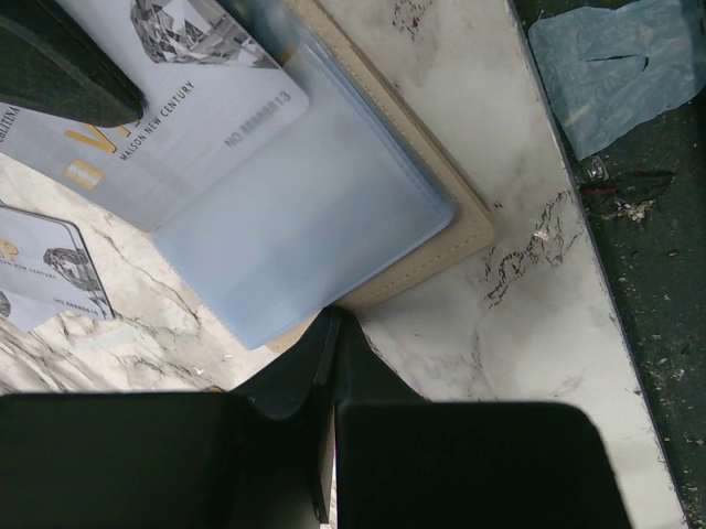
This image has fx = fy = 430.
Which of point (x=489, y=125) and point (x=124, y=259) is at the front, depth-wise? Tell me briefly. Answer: Point (x=489, y=125) is nearer.
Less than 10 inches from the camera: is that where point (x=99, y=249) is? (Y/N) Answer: Y
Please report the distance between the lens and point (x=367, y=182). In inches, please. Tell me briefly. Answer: Around 4.4 inches.
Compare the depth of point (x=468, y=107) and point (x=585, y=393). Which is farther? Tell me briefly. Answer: It's point (x=585, y=393).
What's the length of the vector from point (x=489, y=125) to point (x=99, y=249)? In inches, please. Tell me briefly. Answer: approx 6.1 inches
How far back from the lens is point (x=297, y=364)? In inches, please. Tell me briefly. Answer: Close to 3.8 inches.
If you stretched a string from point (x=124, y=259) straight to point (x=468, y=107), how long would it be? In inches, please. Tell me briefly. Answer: About 5.7 inches apart.
